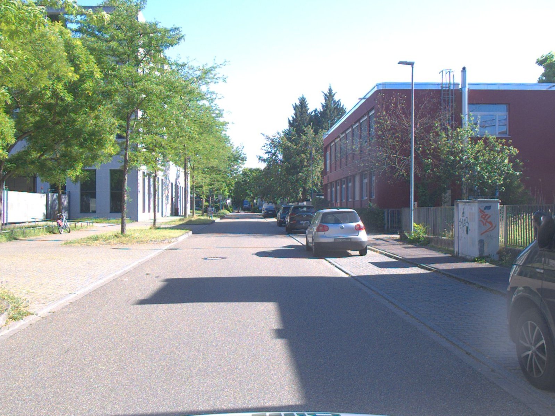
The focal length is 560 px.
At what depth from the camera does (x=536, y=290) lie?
494 cm

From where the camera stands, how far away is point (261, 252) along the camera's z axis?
19.2 meters

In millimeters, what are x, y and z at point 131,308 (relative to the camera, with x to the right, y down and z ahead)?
(-2283, 1500, 8721)

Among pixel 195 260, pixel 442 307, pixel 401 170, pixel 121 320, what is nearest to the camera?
pixel 121 320

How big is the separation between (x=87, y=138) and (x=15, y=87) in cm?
801

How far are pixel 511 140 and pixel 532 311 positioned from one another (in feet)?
109

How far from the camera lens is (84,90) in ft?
71.7

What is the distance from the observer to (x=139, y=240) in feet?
78.0

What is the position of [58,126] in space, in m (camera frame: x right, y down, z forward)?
(-9.91, -3.53, 25.19)

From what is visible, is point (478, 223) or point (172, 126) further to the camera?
point (172, 126)

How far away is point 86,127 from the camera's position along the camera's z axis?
2862cm

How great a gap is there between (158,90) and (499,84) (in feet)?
78.7

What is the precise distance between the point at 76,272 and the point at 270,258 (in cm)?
586

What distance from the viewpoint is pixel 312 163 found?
73.3m

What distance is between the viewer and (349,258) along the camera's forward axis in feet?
56.4

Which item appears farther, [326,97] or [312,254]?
[326,97]

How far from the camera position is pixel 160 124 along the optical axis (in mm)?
26946

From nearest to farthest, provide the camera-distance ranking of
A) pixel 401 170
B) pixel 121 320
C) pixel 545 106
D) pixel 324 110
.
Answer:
pixel 121 320 → pixel 401 170 → pixel 545 106 → pixel 324 110

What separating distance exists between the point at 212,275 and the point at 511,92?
1155 inches

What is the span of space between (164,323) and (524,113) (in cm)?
3370

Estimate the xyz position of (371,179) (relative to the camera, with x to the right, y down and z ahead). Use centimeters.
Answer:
(648, -186, 3868)

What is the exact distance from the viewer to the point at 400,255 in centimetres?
1706

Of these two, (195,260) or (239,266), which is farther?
(195,260)
